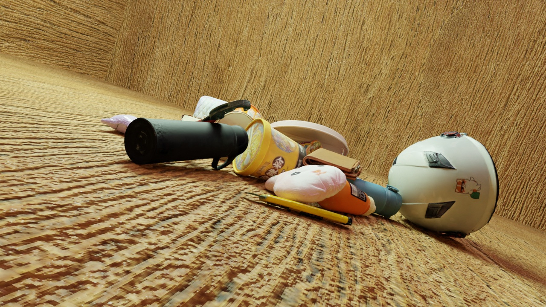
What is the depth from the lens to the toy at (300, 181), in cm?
66.7
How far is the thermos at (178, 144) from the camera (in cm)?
66.7
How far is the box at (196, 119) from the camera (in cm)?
91.7
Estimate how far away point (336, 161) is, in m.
0.775
